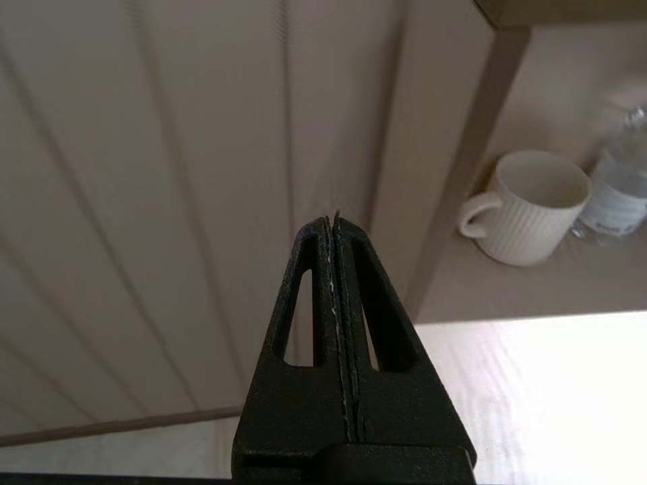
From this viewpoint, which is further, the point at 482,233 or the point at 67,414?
the point at 67,414

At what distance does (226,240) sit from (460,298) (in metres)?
0.315

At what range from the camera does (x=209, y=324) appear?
76.9 centimetres

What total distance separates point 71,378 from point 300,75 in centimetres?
78.7

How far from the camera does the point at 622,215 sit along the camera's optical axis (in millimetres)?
504

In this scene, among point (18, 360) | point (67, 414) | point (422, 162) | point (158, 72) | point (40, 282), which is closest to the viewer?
point (422, 162)

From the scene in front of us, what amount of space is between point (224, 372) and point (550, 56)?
797 mm

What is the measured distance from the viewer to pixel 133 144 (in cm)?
46.9

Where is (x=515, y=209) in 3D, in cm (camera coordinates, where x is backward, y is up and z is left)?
(-46.6, 3.3, -19.4)

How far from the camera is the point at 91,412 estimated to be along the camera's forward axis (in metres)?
1.002

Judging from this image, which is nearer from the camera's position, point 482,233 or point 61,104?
point 61,104

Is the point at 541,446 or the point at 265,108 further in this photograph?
the point at 265,108

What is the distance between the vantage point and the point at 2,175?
1.552 ft

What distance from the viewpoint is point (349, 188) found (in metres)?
0.565

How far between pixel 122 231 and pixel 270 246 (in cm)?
20.2

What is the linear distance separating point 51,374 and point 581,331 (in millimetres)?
904

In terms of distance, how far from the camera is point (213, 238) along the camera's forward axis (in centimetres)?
60.0

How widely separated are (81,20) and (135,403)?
0.877 meters

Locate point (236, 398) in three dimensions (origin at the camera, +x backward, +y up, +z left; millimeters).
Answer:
(-1034, -375, 210)

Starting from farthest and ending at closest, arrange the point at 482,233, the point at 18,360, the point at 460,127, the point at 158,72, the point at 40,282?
the point at 18,360, the point at 40,282, the point at 482,233, the point at 158,72, the point at 460,127

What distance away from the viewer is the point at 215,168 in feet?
1.678

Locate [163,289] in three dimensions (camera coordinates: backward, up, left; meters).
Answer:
(-0.674, -0.074, 0.254)

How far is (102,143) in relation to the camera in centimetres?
46.3
